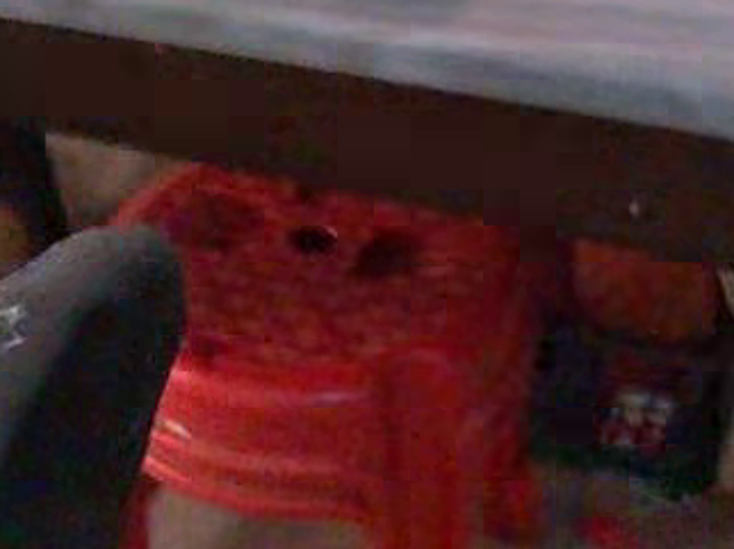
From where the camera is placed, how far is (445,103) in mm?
328

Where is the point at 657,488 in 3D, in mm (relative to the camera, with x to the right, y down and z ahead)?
(316, 233, 997)

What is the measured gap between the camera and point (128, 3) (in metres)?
0.323

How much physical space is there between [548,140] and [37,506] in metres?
0.281

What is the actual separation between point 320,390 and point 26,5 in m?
0.268

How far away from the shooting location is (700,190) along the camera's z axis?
0.311 m

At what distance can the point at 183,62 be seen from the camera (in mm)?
362

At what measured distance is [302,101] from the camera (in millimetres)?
352

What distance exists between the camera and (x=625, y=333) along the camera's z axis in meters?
0.912

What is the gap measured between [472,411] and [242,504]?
0.488 ft

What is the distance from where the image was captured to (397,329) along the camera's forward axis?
1.801 feet

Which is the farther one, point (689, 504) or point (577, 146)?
point (689, 504)

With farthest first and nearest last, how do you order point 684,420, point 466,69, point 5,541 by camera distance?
point 684,420 > point 466,69 > point 5,541

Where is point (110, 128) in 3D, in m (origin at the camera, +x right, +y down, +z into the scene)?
(-0.111, -0.063, 0.405)

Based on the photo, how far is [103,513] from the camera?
0.266 feet

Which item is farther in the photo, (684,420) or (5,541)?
(684,420)

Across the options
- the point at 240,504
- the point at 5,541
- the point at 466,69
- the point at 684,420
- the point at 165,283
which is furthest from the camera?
the point at 684,420

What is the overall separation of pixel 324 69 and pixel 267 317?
251 mm

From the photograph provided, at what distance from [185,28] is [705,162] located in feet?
0.604

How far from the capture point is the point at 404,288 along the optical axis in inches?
22.64

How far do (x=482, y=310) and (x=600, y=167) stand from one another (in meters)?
0.249

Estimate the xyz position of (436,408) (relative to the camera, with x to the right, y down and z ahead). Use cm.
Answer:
(4.1, 7.9, 54.4)

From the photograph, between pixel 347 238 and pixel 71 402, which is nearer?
pixel 71 402
